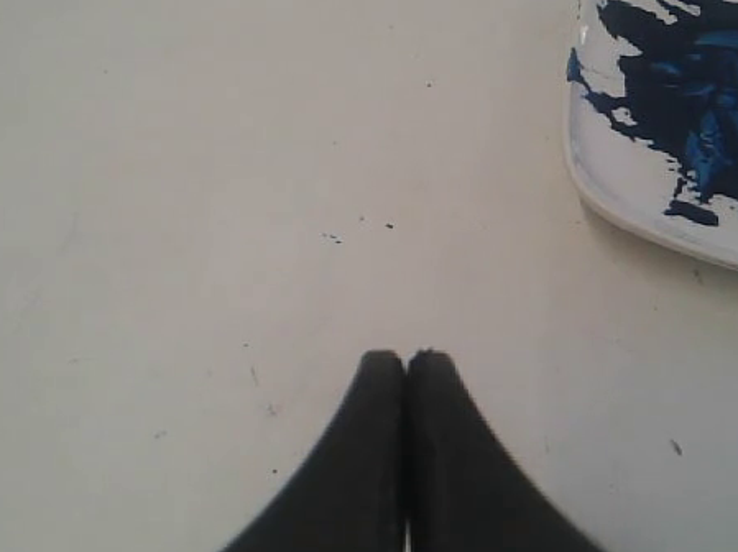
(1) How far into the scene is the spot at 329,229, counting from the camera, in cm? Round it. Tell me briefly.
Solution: The z-distance from the camera to the spot at 329,229 is 32 cm.
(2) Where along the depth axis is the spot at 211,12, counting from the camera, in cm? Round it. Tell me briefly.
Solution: From where the picture was taken, the spot at 211,12 is about 43 cm away.
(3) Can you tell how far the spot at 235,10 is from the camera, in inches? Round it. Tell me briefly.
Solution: From the viewpoint of this photo, the spot at 235,10 is 17 in away.
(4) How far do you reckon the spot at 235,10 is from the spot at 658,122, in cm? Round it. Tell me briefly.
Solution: The real-world distance between the spot at 235,10 and the spot at 658,122 is approximately 23 cm.
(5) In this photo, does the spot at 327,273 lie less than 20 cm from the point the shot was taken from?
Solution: No.
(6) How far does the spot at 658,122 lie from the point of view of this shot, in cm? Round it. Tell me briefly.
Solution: The range from the camera to the spot at 658,122 is 35 cm.
